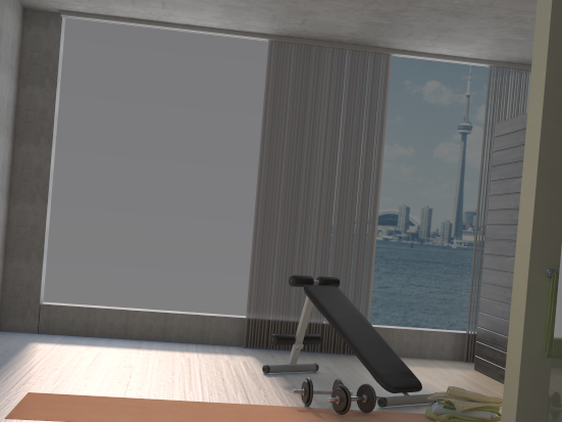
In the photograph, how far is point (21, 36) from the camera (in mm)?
7900

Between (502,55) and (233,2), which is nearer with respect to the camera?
(233,2)

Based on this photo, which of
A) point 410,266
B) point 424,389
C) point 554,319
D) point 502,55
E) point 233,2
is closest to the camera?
point 554,319

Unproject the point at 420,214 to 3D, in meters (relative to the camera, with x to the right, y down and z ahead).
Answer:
(5.89, 0.13, 37.92)

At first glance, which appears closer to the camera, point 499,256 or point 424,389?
point 424,389

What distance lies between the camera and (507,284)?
715 centimetres

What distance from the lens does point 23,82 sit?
25.9 feet

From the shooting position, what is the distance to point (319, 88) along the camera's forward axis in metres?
8.11

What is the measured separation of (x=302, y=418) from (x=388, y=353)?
3.86 ft

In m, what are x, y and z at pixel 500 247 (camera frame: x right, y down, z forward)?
(1.81, 0.30, 7.39)

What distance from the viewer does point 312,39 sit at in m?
8.04

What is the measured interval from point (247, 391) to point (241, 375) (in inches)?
25.4

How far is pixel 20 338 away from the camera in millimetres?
7506

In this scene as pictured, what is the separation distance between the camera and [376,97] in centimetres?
817

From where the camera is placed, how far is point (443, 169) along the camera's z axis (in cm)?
3764

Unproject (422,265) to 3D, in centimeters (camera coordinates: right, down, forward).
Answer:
(597, 227, 3774)

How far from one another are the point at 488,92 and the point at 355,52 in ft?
4.19

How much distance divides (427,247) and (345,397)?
33.0m

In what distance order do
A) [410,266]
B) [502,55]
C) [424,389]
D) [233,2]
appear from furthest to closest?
[410,266], [502,55], [233,2], [424,389]

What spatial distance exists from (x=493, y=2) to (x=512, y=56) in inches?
69.5

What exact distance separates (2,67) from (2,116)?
15.5 inches

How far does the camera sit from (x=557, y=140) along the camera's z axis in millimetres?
4501

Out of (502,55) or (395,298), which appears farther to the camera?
(395,298)
